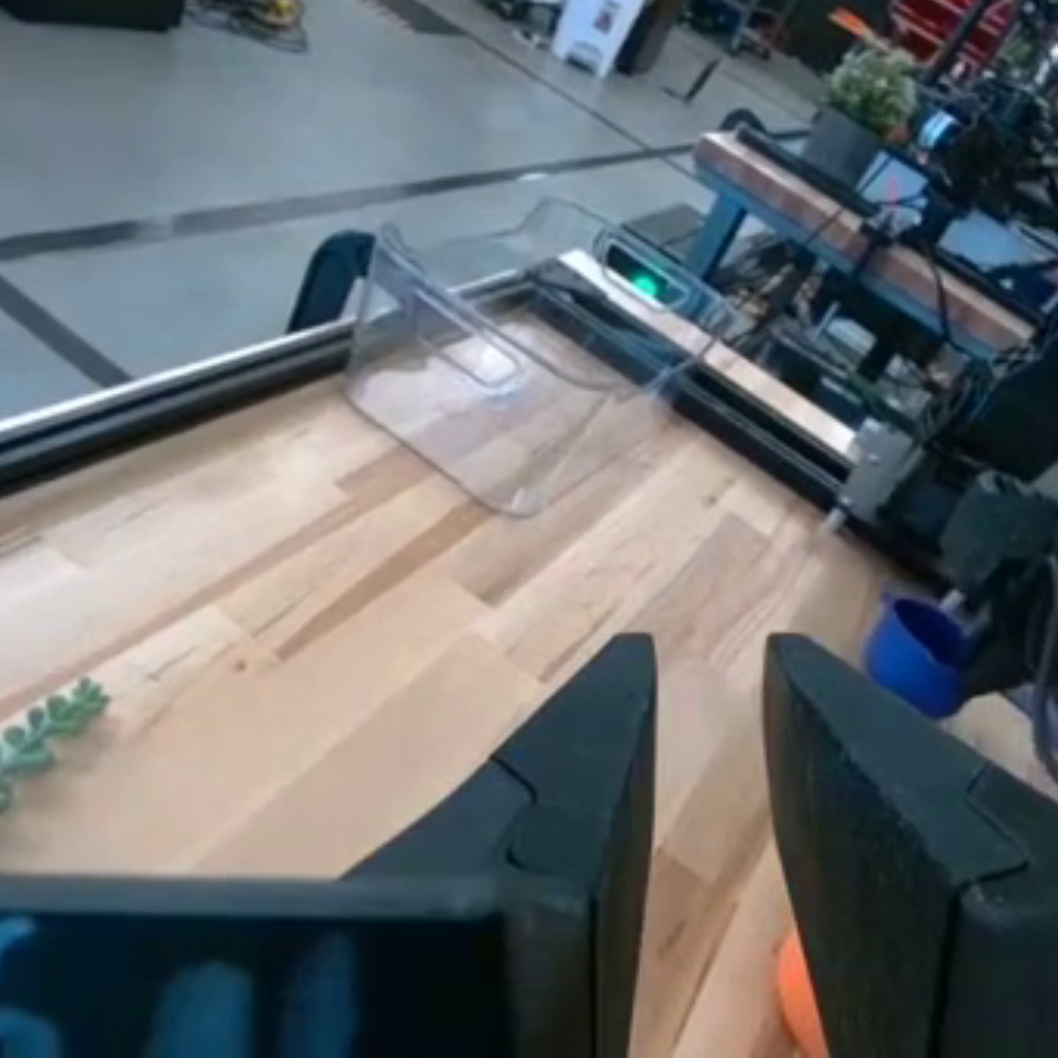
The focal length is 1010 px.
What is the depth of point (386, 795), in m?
0.410
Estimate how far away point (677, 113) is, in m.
5.378
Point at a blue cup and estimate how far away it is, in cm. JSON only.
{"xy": [916, 643], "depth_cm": 60.1}
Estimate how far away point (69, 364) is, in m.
1.869
